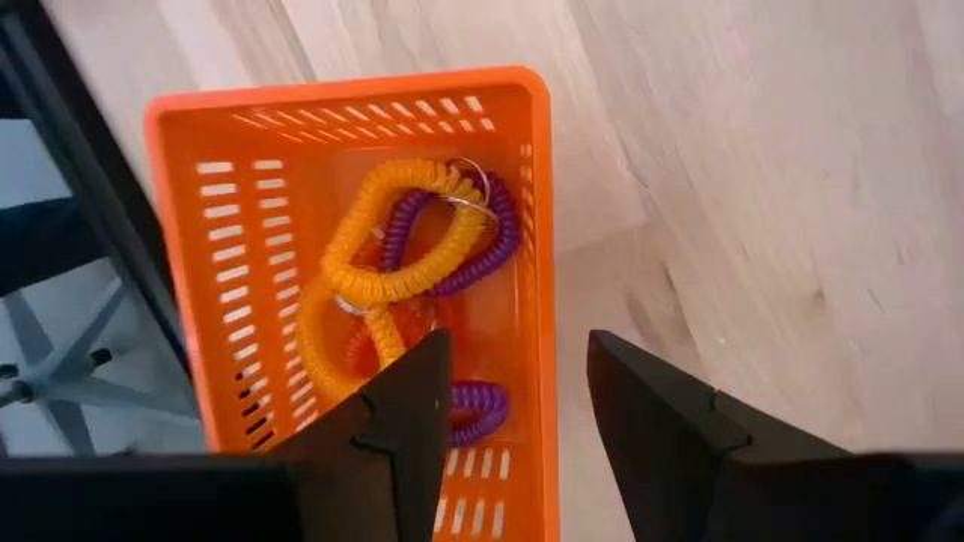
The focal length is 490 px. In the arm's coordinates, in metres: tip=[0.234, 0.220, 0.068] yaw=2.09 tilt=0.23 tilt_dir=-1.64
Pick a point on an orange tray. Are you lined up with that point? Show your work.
Orange tray: pixel (265, 152)
Spot straight below the gripper: (535, 316)
Offset right in the picture ≈ -0.101 m
Offset up in the picture ≈ 0.043 m
Picture right, in the arm's axes = (cos(yaw), sin(yaw)) = (cos(2.09), sin(2.09)) = (-0.496, 0.868)
Picture up, in the arm's axes = (-sin(yaw), cos(yaw)) = (-0.868, -0.496)
Move = offset right × picture right + offset up × picture up = -0.101 × (-0.496, 0.868) + 0.043 × (-0.868, -0.496) = (0.013, -0.109) m
Goal = tip + move = (0.234, 0.220) + (0.013, -0.109) = (0.247, 0.111) m
Length of the move = √(0.013² + (-0.109)²) = 0.110 m
Lined up (within 0.02 m)? 0.110 ≥ 0.02, so no
